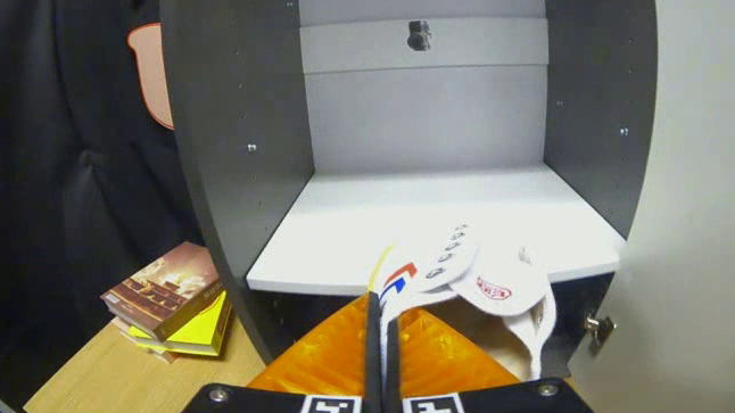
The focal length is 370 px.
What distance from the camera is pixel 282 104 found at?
40.9 cm

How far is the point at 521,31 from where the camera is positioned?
42.7cm

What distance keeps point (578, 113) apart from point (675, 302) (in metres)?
0.285

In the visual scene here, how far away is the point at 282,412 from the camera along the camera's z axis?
7.8 centimetres

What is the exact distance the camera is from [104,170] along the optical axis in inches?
31.59

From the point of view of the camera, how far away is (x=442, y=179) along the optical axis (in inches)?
19.32

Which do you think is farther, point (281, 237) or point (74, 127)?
point (74, 127)

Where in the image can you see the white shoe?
(494, 288)

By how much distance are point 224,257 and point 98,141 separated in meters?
0.787

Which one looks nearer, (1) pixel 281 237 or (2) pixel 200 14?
(2) pixel 200 14

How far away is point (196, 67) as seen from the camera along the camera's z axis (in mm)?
224

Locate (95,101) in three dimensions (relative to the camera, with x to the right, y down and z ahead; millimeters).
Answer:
(-706, -264, 734)

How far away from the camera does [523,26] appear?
0.423m

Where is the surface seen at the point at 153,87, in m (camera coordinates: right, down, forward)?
(-0.502, -0.290, 0.717)

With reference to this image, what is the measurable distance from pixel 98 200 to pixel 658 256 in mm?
1110

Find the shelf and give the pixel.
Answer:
(432, 220)

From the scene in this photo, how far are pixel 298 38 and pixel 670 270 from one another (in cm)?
51.4

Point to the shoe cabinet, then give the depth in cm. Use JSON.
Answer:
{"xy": [238, 59], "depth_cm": 28.6}

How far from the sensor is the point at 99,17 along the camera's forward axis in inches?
24.76

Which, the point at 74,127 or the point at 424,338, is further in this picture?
the point at 74,127
